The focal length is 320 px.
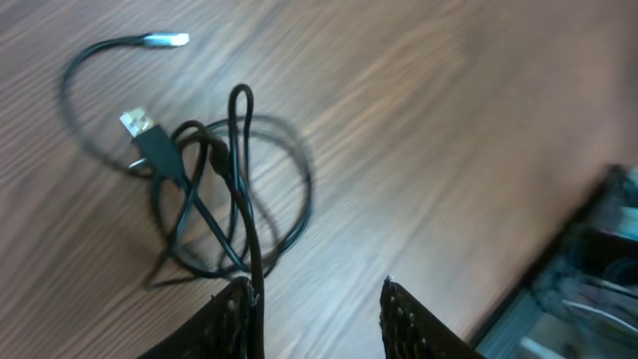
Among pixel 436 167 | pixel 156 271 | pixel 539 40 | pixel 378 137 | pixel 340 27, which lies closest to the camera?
pixel 156 271

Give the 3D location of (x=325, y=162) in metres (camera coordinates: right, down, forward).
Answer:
(0.006, -0.019, 0.337)

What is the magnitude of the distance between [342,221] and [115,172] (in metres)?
0.220

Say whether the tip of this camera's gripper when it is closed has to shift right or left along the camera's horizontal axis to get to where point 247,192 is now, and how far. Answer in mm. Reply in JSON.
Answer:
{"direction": "left", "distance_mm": 69}

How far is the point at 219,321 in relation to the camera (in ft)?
0.224

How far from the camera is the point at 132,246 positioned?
0.284 m

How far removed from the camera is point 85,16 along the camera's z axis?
25.3 cm

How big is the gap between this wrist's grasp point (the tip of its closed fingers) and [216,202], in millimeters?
231

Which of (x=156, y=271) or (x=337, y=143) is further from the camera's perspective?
(x=337, y=143)

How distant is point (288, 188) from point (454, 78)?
0.235 metres

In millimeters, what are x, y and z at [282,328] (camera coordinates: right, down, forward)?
(-40, 158, 344)

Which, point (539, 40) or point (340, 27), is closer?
point (340, 27)

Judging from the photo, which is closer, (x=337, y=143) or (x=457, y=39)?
(x=337, y=143)

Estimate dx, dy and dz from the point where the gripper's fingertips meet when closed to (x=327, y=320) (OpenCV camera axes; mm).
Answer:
(9, 124, 267)

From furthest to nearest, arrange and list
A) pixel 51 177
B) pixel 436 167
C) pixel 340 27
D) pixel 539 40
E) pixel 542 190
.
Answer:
1. pixel 542 190
2. pixel 539 40
3. pixel 436 167
4. pixel 340 27
5. pixel 51 177

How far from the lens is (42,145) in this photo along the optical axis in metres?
0.253

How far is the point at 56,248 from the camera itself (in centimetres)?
26.5

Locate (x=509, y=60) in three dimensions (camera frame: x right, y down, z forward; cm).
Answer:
(24.0, -15.1, 40.7)

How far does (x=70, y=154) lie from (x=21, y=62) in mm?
74

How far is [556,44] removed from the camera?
16.98 inches

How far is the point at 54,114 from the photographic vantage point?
253mm

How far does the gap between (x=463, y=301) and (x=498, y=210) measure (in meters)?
0.131

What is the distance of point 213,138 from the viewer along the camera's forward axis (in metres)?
0.295

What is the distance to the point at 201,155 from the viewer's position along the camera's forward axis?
11.59 inches

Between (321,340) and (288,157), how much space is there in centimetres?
21.0

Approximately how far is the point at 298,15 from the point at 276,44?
36 mm

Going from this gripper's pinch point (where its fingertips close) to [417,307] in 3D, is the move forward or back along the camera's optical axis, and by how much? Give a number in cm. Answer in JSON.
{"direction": "back", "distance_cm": 2.1}
